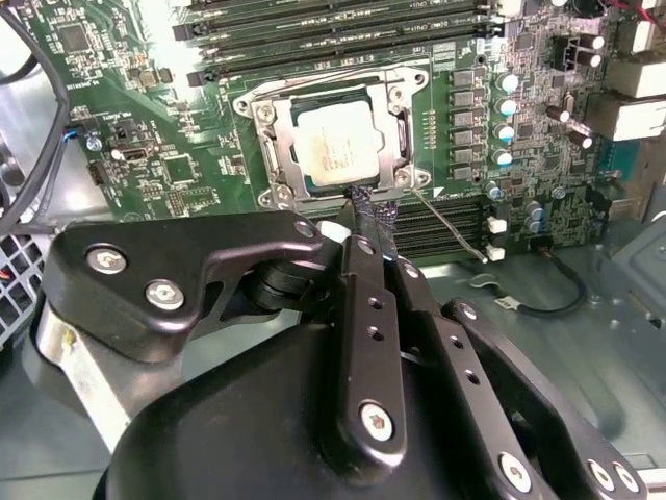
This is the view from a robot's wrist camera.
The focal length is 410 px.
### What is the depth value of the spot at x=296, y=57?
20.5cm.

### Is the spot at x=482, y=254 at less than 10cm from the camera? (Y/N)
N.

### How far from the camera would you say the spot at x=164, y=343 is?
6.8cm.

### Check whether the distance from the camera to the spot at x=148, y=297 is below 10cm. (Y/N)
Y.

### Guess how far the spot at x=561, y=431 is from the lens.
8.5cm.

